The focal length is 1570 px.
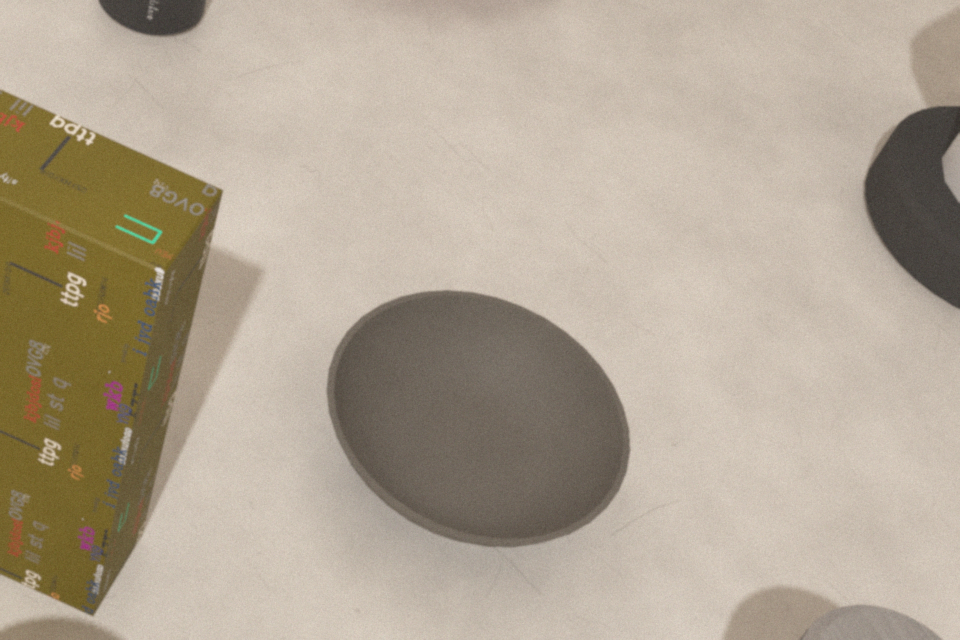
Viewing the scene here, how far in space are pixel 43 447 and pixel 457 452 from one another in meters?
0.200

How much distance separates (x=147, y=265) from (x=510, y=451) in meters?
0.264

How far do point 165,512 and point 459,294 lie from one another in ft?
0.516

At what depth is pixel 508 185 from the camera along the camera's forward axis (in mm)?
773

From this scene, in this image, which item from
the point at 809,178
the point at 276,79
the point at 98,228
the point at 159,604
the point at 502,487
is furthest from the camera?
the point at 809,178

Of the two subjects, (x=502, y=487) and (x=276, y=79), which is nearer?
(x=502, y=487)

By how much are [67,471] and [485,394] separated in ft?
0.719

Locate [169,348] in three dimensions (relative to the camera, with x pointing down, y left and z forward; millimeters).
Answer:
(9, 95, 479)

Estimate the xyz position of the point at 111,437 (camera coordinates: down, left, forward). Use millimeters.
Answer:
(36, 114, 483)

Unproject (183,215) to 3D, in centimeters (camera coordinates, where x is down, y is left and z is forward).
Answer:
(-2.9, 8.3, 44.1)

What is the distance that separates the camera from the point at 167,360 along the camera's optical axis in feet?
1.587

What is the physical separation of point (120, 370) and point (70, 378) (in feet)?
0.066

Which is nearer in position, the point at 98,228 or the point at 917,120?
the point at 98,228

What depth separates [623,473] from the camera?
24.84 inches

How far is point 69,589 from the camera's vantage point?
552 millimetres

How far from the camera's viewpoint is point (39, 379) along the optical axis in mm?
475

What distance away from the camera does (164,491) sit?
0.602 m

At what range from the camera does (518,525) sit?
2.060 feet

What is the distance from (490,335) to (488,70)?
204mm

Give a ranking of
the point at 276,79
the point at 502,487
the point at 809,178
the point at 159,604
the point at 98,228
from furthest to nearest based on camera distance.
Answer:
the point at 809,178
the point at 276,79
the point at 502,487
the point at 159,604
the point at 98,228

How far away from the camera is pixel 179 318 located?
0.473 m

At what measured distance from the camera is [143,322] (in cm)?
44.2
